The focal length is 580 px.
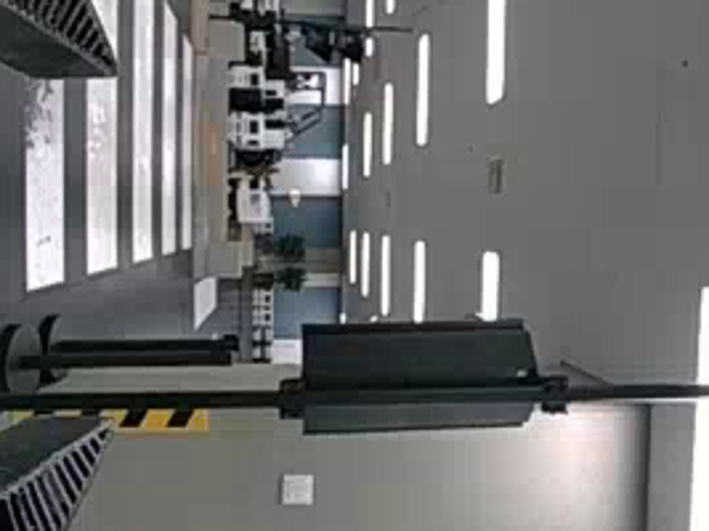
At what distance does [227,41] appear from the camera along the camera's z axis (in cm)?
681.5

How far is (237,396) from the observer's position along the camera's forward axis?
1.573 m

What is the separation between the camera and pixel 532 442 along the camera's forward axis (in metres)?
2.485

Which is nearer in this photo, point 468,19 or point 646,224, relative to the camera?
point 646,224

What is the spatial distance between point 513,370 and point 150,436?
1.452m

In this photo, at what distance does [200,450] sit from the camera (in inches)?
91.01

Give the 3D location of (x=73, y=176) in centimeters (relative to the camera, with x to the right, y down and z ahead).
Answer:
(-143.6, -45.4, 284.1)

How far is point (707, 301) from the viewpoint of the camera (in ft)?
7.242

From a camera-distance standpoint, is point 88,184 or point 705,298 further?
point 88,184

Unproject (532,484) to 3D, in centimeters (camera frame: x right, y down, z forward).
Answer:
(74.9, 92.7, 249.3)

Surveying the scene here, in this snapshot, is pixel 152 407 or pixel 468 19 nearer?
pixel 152 407

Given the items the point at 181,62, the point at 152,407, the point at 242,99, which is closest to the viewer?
the point at 152,407

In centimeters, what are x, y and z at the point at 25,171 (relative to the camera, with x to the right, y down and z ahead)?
(-137.6, -39.4, 231.5)

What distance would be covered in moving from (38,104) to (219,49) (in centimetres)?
475.7

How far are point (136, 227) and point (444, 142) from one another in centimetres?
305.1

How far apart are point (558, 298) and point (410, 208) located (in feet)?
12.822

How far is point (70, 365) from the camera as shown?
2321mm

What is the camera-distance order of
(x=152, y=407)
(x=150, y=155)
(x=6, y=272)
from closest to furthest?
(x=152, y=407)
(x=6, y=272)
(x=150, y=155)

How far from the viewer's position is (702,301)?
223.4 centimetres

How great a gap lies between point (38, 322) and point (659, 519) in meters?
2.787

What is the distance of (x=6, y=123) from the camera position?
216.1 cm

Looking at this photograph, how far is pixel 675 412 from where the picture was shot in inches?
93.83

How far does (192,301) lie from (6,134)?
4.392 m
